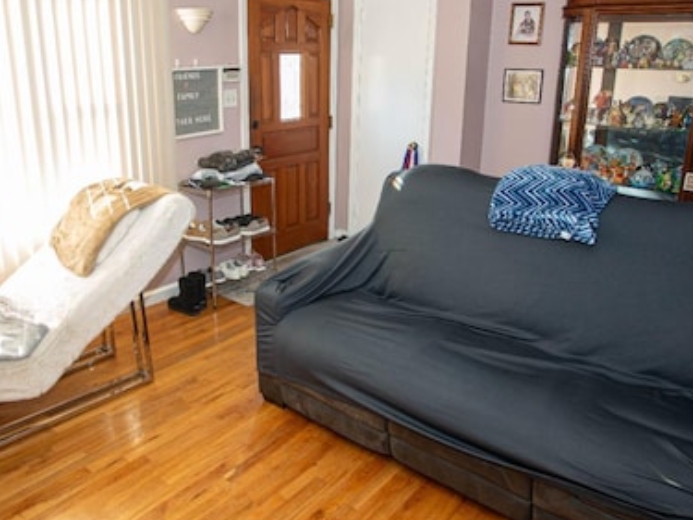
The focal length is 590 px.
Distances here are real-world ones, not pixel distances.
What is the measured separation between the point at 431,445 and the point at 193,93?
2.72m

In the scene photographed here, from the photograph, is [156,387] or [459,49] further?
[459,49]

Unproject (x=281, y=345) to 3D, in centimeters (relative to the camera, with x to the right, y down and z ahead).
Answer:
(-28, 37, 260)

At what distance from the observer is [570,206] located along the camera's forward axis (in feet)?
7.89

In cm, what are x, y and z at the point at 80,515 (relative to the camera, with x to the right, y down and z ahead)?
(-96, 92, 216)

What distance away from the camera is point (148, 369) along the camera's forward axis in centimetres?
302

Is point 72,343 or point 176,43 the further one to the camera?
point 176,43

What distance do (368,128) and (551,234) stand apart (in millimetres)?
2669

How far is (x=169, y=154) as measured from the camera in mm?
3741

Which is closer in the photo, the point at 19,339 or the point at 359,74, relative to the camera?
the point at 19,339

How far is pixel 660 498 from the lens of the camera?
1730 mm

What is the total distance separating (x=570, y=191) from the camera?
2.43 meters

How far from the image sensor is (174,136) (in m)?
3.76

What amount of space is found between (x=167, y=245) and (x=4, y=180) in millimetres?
1049

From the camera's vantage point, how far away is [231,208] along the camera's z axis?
14.0ft

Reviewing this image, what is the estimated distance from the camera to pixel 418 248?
2.82 meters

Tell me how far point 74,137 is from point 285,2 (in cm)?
191

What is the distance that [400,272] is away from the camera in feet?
9.34

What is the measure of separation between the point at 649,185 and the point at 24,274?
145 inches

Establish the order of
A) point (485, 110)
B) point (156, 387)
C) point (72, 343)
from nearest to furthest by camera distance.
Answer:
point (72, 343), point (156, 387), point (485, 110)

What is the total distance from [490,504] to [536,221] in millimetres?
1110

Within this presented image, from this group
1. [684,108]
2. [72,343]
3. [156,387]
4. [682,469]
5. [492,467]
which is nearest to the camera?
[682,469]

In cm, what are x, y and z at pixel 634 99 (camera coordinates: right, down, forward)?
(184, -103, 377)
